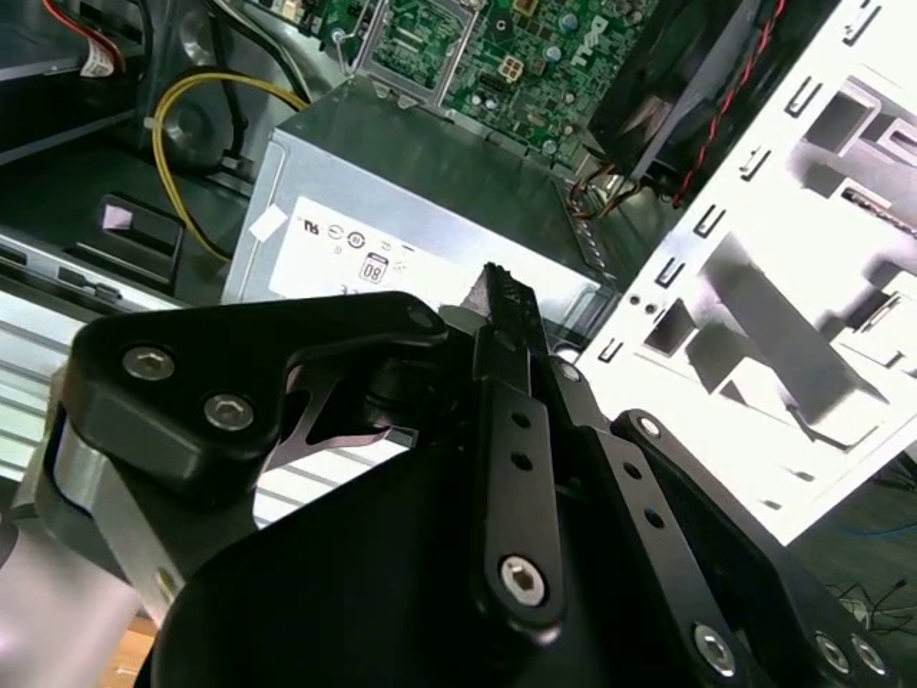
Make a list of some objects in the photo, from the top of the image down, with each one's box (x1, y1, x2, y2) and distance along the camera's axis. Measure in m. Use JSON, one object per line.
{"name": "green motherboard", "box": [259, 0, 659, 169], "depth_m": 0.309}
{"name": "red cable", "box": [42, 0, 126, 72], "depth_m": 0.254}
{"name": "black cooling fan", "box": [590, 0, 767, 186], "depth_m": 0.208}
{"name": "yellow cable", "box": [152, 72, 308, 262], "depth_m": 0.272}
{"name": "metal power supply unit", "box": [224, 79, 616, 337], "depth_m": 0.205}

